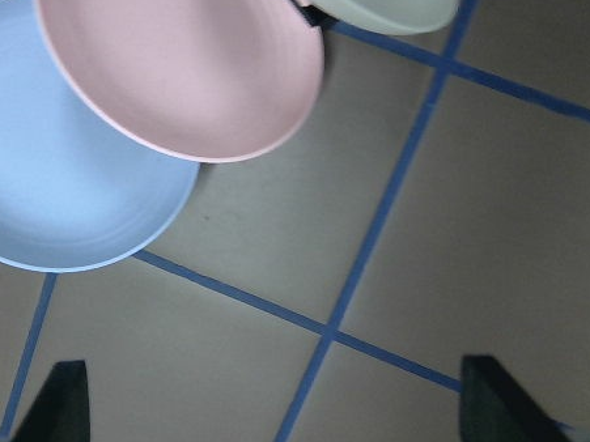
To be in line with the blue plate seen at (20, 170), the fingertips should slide 17 cm left.
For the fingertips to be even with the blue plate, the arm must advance 31 cm.
